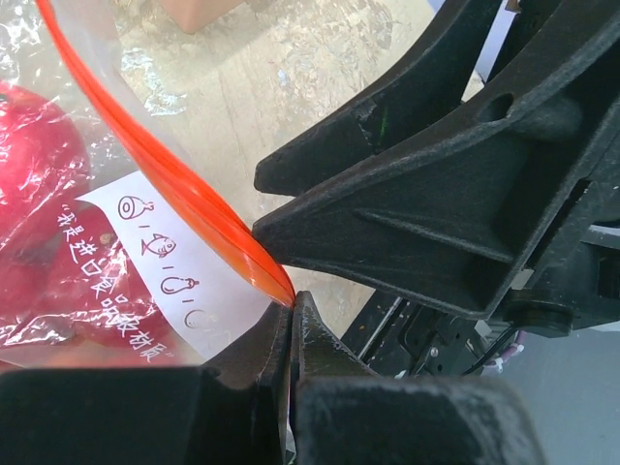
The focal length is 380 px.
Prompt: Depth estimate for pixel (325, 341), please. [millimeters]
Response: Approximately 94 millimeters.

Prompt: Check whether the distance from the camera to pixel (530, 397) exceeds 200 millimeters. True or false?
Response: True.

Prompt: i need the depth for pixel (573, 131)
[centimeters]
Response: Approximately 9.2 centimeters.

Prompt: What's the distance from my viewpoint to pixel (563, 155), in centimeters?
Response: Approximately 9.5 centimeters.

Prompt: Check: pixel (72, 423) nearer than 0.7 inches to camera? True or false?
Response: False.

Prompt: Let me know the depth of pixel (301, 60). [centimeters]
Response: Approximately 36.2 centimeters.

